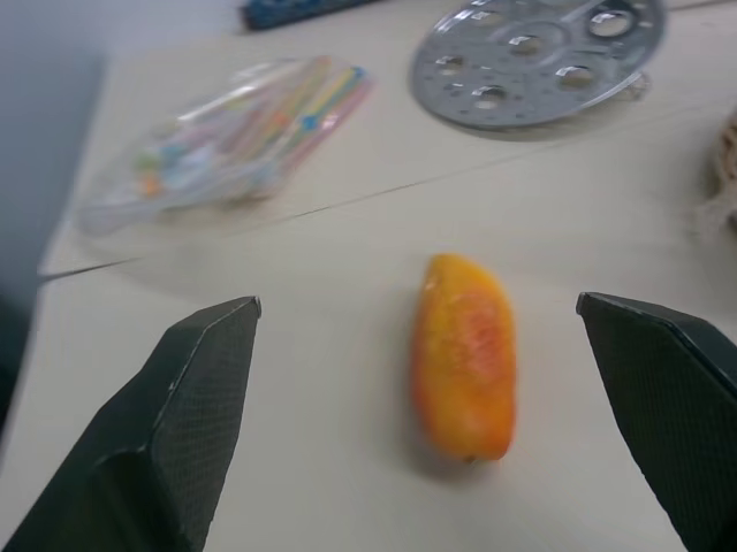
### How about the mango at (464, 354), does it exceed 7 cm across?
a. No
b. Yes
a

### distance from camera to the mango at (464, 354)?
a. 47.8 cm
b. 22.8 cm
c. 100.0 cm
b

